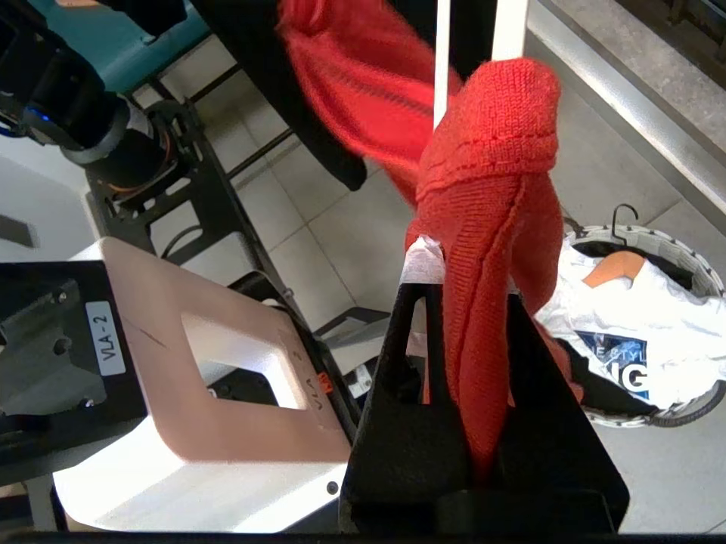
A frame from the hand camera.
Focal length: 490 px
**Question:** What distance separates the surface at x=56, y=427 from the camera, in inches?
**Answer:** 8.5

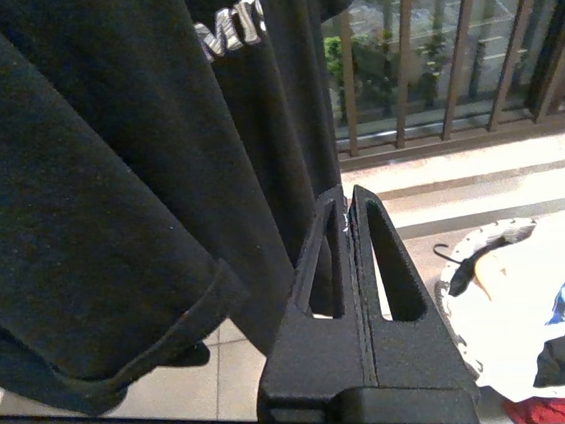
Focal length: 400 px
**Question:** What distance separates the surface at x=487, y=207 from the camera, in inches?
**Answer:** 47.3

